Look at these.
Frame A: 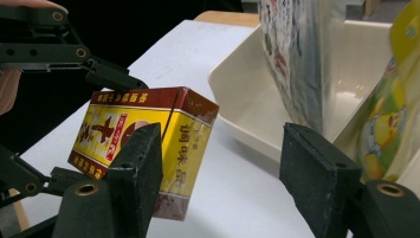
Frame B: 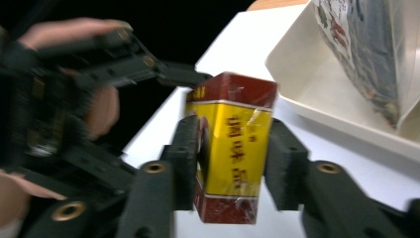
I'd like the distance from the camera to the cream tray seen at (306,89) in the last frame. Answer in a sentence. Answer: It's roughly 11.9 inches from the lens.
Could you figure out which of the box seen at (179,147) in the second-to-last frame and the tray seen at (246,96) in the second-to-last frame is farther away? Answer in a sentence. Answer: It would be the tray.
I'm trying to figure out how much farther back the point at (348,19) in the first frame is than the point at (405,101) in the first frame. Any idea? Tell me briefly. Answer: About 48.9 inches further away.
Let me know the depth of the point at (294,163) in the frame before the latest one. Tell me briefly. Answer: Roughly 3.5 inches from the viewpoint.
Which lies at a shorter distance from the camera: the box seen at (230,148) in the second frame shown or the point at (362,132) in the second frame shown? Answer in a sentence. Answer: That's the box seen at (230,148) in the second frame shown.
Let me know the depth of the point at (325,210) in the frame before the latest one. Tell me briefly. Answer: Roughly 2.8 inches.
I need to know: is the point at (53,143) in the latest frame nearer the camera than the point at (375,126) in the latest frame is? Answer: yes
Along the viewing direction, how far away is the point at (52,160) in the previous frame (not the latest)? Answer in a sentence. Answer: The depth is 17.4 inches.
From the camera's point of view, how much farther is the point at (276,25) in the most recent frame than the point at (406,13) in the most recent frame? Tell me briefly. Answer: Something like 12.8 inches.
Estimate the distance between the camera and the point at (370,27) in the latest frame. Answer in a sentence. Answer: It's 5.1 inches away.
